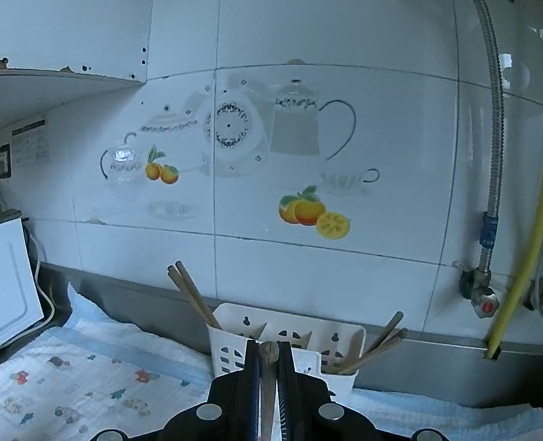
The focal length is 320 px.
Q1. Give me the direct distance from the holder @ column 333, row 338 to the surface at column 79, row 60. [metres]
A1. My estimate is 0.492 m.

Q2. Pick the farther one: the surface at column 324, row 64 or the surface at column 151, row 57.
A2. The surface at column 151, row 57 is more distant.

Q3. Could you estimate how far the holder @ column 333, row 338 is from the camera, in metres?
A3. Approximately 0.390 m.

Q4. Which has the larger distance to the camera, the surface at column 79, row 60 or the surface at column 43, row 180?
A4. It would be the surface at column 43, row 180.

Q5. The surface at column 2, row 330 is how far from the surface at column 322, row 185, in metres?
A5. They're about 0.677 m apart.

